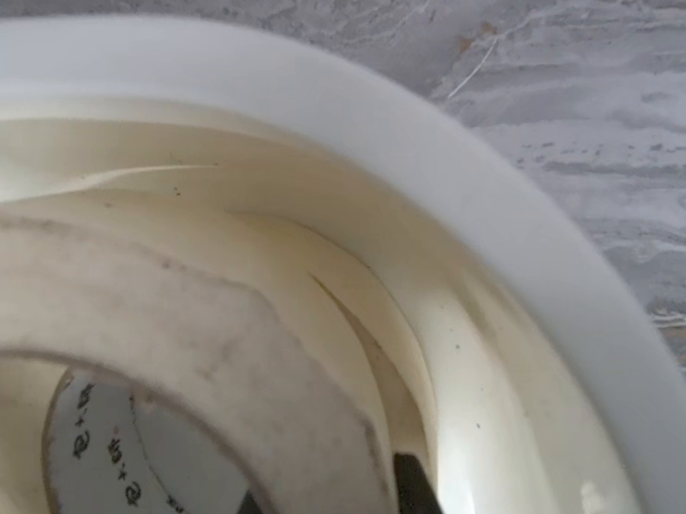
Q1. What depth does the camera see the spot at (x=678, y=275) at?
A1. The camera is 5.3 inches from the spot at (x=678, y=275).

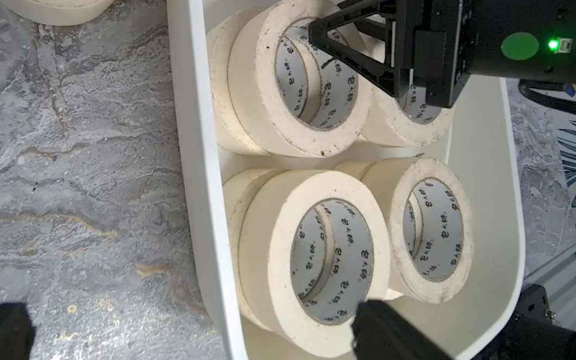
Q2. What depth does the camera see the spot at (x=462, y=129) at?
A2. The camera is 16.8 inches from the spot at (x=462, y=129).

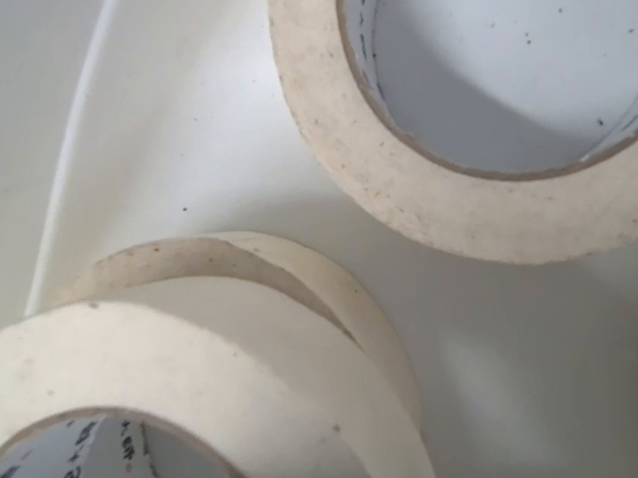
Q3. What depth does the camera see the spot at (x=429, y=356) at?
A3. The camera is 6.0 inches from the spot at (x=429, y=356).

